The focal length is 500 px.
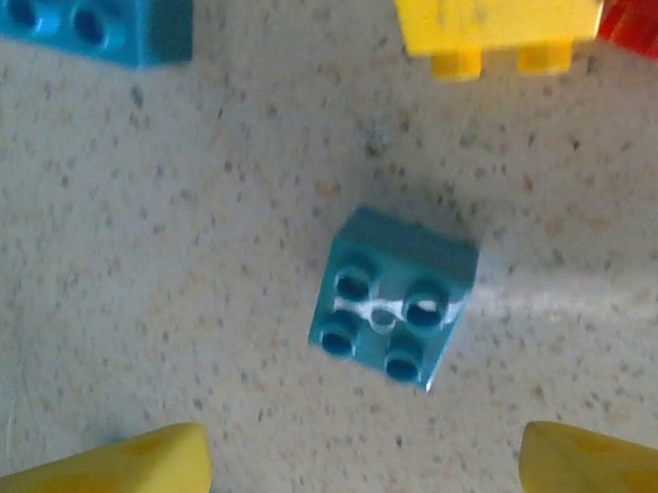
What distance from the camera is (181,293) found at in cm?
15.7

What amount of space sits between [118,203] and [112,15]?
0.062m

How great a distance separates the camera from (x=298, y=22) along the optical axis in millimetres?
110

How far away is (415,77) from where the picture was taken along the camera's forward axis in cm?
10.7

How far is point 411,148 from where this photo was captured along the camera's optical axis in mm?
113

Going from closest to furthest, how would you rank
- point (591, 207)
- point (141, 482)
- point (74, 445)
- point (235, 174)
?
point (141, 482), point (591, 207), point (235, 174), point (74, 445)

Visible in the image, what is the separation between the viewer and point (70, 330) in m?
0.184

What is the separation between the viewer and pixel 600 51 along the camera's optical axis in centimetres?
9.3

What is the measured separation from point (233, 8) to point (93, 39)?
3.0cm

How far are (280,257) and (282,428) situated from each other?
6.6 cm

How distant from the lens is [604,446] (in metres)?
0.074

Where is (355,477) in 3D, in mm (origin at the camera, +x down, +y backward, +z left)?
(79, -166, -9)

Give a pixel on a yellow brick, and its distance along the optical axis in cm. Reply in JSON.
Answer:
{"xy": [495, 6], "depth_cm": 7.6}

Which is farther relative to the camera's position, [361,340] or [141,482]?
[361,340]

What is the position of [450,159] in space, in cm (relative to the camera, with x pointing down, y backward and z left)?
(-2.0, -11.1, -2.7)

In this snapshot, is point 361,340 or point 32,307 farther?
point 32,307

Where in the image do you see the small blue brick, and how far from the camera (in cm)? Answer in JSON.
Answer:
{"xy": [393, 298], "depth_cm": 10.8}

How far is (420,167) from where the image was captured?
114mm

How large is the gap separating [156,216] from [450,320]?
0.090 metres
